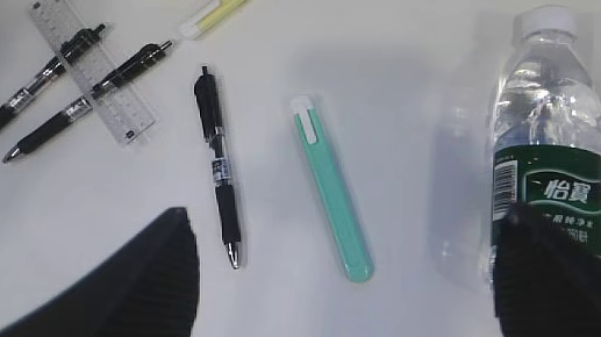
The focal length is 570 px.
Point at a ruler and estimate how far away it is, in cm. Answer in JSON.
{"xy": [121, 109], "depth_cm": 42.3}
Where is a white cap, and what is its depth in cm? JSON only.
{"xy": [550, 16], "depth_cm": 34.7}
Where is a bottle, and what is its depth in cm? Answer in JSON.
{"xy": [545, 123], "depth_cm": 31.3}
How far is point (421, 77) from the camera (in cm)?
39.3
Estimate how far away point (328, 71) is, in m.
0.406
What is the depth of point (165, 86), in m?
0.425
